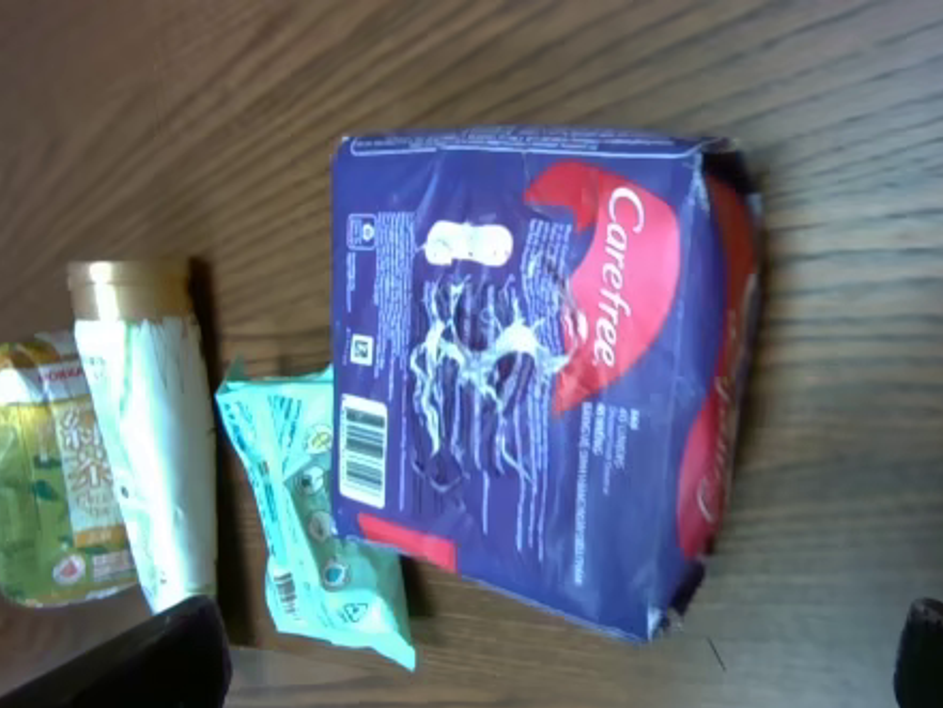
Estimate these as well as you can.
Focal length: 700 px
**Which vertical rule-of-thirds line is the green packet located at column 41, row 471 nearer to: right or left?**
Left

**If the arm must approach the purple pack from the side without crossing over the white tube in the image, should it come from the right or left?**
Right

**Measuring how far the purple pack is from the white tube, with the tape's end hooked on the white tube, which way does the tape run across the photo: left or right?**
Right

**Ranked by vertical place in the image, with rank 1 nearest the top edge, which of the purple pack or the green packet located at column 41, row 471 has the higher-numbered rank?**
The green packet

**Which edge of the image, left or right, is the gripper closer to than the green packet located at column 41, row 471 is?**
Right

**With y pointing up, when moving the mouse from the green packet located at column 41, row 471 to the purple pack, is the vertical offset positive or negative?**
Positive

